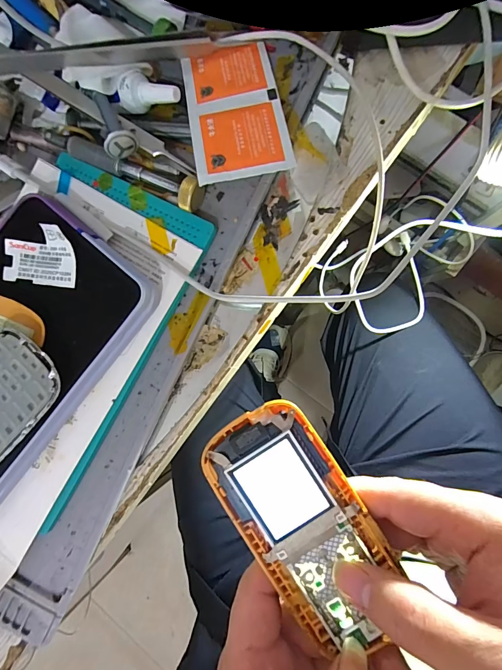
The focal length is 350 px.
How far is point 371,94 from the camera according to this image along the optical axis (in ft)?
0.663

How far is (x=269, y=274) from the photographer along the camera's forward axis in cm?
19.9

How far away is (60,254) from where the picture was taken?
19.9 centimetres

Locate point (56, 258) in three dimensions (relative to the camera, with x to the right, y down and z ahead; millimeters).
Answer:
(-110, -43, 200)

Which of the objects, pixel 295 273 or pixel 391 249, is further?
pixel 391 249

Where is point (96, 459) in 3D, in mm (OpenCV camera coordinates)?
(-88, 71, 200)

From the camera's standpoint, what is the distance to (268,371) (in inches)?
32.76

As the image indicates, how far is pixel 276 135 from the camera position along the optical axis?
0.184m

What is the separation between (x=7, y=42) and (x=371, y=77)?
0.743 feet

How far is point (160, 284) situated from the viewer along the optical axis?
0.197m

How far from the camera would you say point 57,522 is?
0.652 feet

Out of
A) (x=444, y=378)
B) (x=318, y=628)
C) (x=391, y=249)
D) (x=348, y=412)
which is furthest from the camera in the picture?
(x=391, y=249)

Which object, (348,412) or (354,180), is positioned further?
(348,412)

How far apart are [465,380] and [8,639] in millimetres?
449

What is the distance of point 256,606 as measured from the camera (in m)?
0.161

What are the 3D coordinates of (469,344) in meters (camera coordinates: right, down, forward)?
(0.524, 0.022, 0.847)

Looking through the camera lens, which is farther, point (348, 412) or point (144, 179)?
point (348, 412)

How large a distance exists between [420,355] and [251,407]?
8.39 inches

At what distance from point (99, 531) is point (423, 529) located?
16.6cm

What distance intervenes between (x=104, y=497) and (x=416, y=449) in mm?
317

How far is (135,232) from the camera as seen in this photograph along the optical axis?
0.201 meters

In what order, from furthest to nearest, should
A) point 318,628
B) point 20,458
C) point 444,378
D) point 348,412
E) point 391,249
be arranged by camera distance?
point 391,249 > point 348,412 > point 444,378 > point 20,458 > point 318,628
